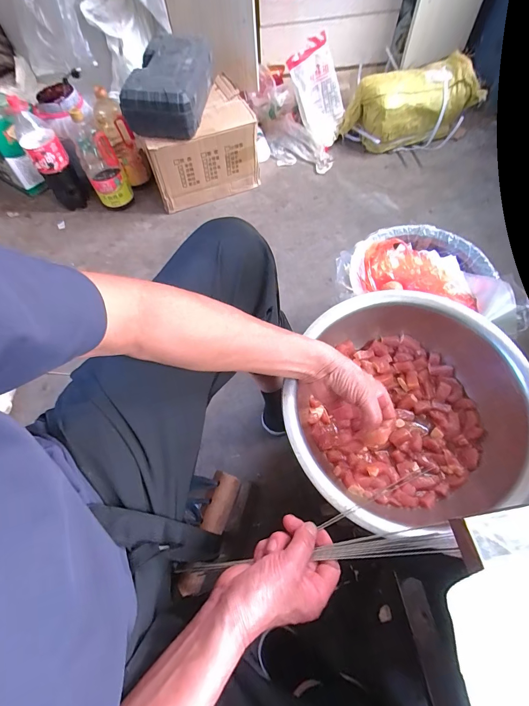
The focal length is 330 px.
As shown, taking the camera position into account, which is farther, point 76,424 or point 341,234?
point 341,234

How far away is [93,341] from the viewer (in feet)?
0.82

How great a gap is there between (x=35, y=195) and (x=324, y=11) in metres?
1.13

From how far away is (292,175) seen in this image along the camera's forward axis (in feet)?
3.76

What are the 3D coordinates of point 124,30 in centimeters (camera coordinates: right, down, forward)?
(-43.5, -100.2, 101.1)

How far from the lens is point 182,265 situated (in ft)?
1.22

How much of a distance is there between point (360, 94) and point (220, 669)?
141.6 cm

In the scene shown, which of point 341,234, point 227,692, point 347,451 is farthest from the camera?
point 341,234

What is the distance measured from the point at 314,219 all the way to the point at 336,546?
3.127 feet

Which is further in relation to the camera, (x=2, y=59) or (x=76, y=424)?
(x=2, y=59)

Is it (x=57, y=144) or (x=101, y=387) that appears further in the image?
(x=57, y=144)

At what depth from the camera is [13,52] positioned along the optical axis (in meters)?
1.10

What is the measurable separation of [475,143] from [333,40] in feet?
1.97

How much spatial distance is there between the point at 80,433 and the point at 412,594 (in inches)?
20.97

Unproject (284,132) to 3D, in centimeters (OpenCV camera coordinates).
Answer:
(7.0, -78.6, 116.1)

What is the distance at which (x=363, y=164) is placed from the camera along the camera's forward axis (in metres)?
1.12

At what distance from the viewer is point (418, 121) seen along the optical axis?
3.564ft

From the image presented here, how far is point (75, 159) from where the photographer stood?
40.67 inches

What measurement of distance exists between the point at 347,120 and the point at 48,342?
4.311 feet

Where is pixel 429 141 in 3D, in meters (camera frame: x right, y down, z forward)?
(0.554, -0.712, 1.095)

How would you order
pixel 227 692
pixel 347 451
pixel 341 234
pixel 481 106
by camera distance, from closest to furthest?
pixel 227 692 < pixel 347 451 < pixel 341 234 < pixel 481 106

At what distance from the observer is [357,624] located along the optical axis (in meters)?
0.62

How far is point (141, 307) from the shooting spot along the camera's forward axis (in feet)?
0.94
